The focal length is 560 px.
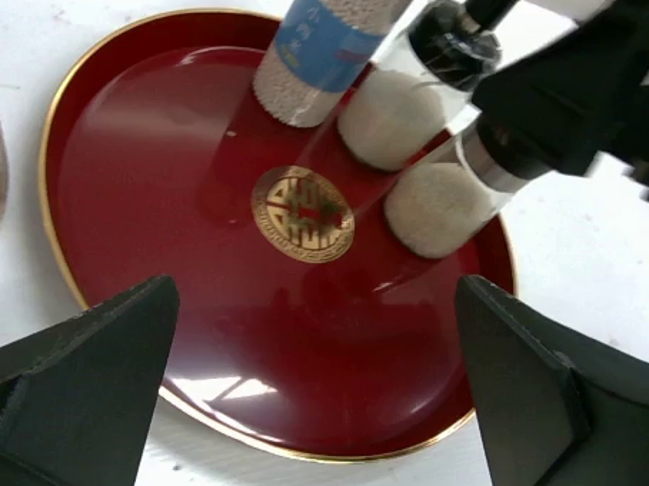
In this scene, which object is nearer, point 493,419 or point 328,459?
point 493,419

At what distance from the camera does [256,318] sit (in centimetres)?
29.6

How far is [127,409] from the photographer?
11.7 cm

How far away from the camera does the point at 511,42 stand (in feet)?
2.09

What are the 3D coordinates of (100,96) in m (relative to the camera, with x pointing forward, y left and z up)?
(0.315, 0.127, 0.084)

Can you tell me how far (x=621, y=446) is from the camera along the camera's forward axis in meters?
0.07

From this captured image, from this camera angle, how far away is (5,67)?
30.1 centimetres

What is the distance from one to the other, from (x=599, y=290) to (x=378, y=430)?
0.28 m

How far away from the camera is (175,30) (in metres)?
0.35

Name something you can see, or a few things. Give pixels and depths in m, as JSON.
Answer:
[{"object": "dark-red tray", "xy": [127, 183], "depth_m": 0.298}, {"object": "beige shaker", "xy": [445, 202], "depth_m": 0.339}]

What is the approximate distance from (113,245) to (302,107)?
154 millimetres

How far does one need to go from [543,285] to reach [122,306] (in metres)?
0.38

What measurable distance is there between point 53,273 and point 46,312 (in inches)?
0.76

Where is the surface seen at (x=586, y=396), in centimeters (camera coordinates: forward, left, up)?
(7.5, -3.5, -2.1)

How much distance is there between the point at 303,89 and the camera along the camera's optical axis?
35.1cm

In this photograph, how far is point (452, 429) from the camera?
0.959 ft

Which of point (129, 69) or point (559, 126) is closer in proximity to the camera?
point (559, 126)

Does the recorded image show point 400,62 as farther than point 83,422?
Yes
